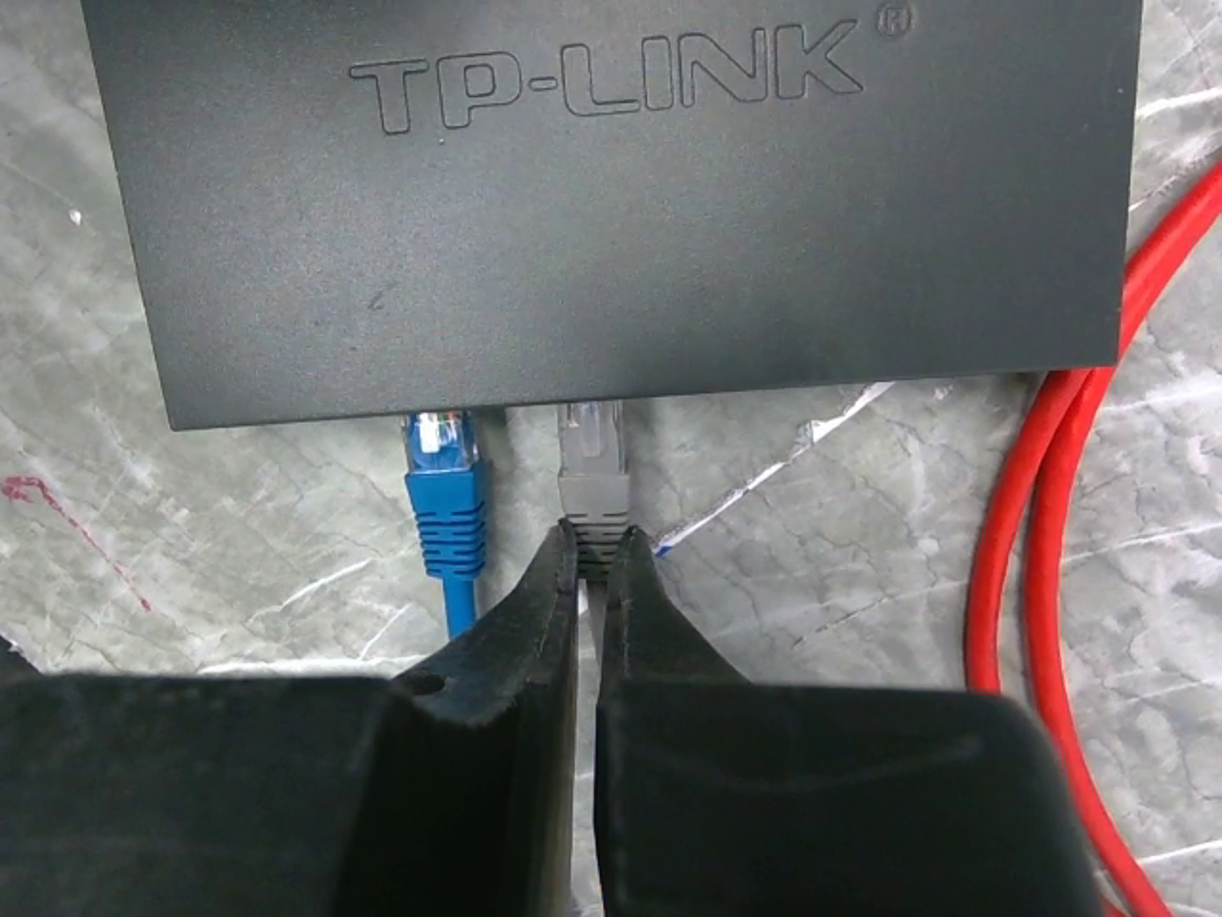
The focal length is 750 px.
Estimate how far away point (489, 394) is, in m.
0.123
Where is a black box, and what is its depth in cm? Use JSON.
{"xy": [401, 205], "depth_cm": 11.7}
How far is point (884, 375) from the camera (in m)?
0.122
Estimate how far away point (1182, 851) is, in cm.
16.8
